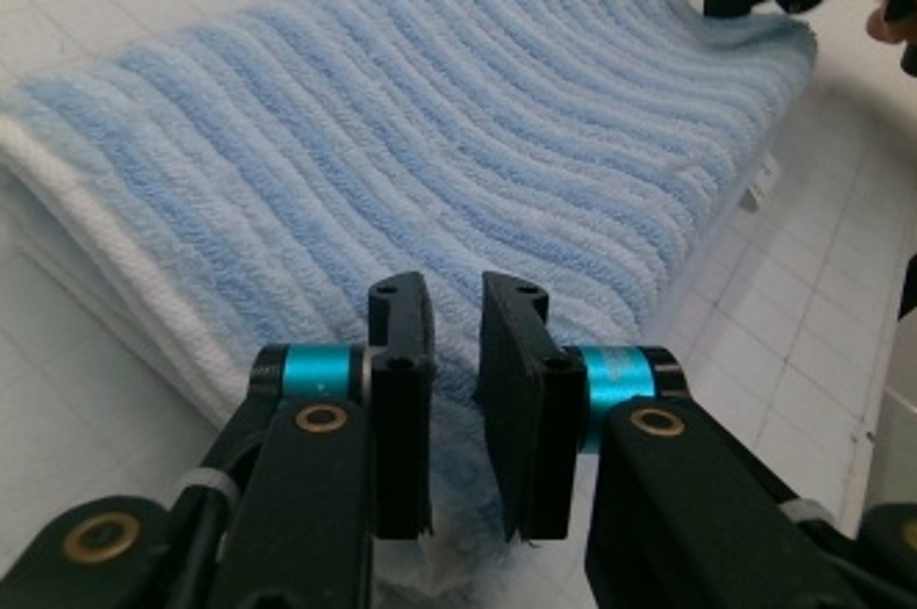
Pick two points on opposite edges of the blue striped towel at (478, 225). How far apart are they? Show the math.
Real size ~ 12.0 cm
Endpoints: (180, 31), (639, 331)
Size in pixels = sqrt((639 - 180)**2 + (331 - 31)**2) = 548 px
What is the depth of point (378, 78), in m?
0.16
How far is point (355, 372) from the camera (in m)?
0.08
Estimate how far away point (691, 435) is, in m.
0.07
